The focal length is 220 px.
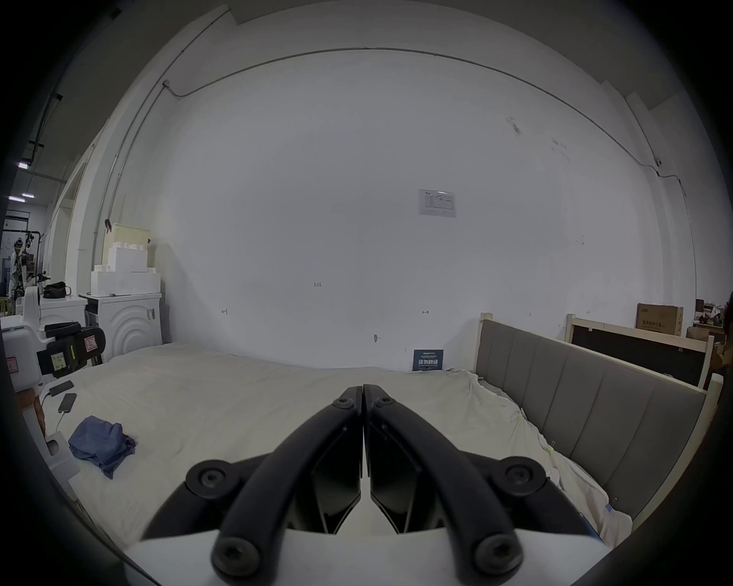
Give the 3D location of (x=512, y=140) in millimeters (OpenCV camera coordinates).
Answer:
(1093, -1148, 1115)

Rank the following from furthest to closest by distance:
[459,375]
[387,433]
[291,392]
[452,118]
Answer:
[452,118] > [459,375] > [291,392] > [387,433]

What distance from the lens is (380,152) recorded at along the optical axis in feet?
3.792

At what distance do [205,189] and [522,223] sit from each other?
2.252 metres

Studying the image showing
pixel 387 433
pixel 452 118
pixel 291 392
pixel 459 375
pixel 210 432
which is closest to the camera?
pixel 387 433

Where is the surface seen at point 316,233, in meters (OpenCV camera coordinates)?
(-0.289, -0.344, 1.185)

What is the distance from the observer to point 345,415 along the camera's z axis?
0.076m

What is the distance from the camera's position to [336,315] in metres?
1.191

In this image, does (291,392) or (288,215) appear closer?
(291,392)

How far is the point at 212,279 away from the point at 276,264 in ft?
1.675

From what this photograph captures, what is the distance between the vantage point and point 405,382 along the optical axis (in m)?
0.972

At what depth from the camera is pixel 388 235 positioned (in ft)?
3.848

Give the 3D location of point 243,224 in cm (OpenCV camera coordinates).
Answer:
(-78.7, -44.4, 119.9)

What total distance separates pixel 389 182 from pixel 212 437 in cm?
141.9

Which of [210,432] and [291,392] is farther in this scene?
[291,392]

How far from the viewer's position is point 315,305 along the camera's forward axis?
119.4cm

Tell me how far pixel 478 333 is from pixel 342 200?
42.94 inches

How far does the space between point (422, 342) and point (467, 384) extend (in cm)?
36.2

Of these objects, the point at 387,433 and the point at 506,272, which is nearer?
the point at 387,433

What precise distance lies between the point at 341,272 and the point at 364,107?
1.183 metres

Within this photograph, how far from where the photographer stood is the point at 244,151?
3.881 ft

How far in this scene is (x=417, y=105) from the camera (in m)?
1.131

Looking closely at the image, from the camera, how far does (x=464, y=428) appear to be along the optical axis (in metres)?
0.567
